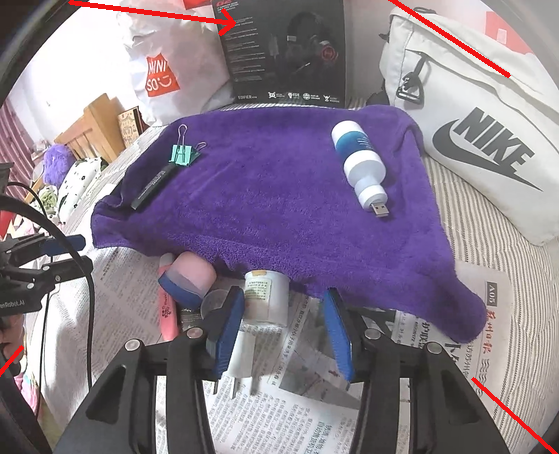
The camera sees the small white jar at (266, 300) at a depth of 118 mm.
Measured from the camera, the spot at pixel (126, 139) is 625 mm away.
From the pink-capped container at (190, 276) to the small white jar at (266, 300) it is 54 mm.
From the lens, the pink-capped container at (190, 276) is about 131 mm away.
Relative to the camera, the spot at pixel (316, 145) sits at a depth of 229 mm.
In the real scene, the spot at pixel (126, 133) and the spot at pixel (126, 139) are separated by 30 mm, point to point.
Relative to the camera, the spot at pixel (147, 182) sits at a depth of 233 mm.
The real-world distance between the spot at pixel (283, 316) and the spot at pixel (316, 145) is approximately 190 mm.
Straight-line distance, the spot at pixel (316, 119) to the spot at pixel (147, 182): 229 mm.
